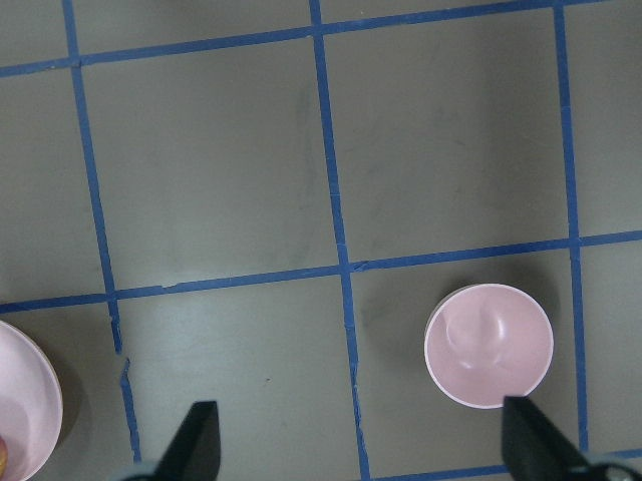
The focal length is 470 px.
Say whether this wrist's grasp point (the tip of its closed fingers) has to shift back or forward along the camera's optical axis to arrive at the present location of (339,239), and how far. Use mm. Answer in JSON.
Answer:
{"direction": "forward", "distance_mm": 314}

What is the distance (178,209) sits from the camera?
472 millimetres

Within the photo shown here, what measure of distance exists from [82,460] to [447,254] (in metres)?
0.451

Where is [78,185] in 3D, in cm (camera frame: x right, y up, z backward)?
(-24.6, 5.7, -47.0)

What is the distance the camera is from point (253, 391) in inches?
19.44

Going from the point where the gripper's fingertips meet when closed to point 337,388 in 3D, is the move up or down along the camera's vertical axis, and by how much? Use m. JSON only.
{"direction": "down", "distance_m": 0.097}

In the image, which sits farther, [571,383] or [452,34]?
[571,383]

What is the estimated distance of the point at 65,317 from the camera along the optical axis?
487mm

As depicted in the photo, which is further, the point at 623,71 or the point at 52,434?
the point at 52,434

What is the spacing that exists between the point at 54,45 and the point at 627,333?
648mm

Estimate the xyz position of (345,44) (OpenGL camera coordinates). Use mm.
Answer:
(23, 192, -451)

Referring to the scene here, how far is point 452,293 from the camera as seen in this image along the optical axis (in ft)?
1.503

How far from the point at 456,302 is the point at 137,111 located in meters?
0.372

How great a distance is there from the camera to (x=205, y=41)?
45.2 cm

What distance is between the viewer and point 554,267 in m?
0.476

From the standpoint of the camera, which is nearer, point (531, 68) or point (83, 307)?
point (531, 68)

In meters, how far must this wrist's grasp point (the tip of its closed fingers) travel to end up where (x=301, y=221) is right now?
0.323

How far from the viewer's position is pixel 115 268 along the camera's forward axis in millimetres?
480

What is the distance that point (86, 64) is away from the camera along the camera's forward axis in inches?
17.94

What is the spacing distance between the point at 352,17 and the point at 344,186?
162 millimetres

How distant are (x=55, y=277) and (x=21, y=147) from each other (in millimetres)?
135

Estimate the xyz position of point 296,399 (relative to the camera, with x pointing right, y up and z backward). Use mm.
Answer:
(-27, -167, -495)

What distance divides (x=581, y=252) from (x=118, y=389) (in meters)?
0.503

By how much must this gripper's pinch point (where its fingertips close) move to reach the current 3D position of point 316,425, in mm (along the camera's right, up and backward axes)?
(-18, -138, -337)

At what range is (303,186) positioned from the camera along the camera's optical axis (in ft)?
1.535
